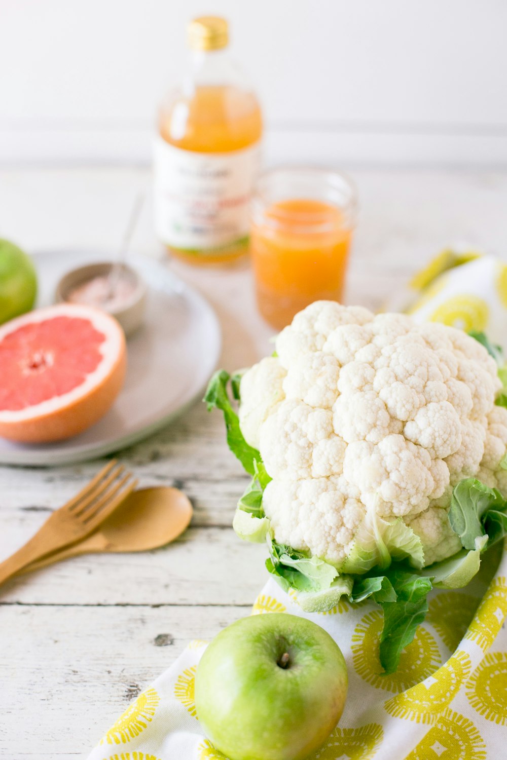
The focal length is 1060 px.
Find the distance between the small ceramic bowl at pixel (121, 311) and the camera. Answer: Its depth is about 835 mm.
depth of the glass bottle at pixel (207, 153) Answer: The glass bottle at pixel (207, 153) sits about 877 mm away.
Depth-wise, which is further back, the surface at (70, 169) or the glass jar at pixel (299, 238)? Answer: Looks like the surface at (70, 169).
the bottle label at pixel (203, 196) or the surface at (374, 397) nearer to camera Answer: The nearer one is the surface at (374, 397).
